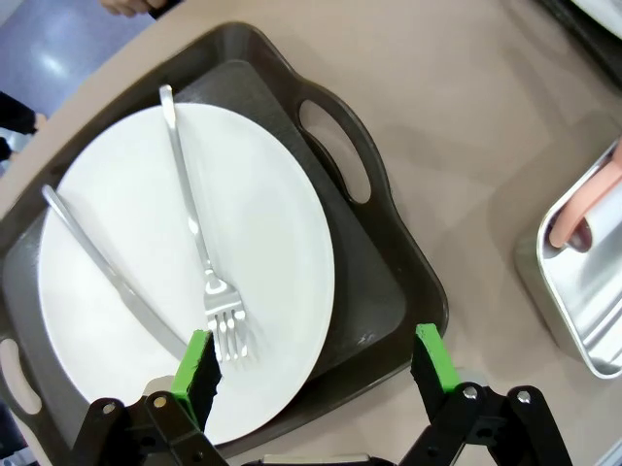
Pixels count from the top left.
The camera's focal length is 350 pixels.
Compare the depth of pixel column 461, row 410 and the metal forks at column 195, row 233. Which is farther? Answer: metal forks at column 195, row 233
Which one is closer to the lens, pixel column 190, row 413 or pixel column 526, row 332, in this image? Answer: pixel column 190, row 413
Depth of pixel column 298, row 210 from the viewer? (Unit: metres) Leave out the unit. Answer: 0.223
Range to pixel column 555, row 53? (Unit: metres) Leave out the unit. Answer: 0.235
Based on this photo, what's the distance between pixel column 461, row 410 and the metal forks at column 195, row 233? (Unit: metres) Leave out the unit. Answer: 0.198
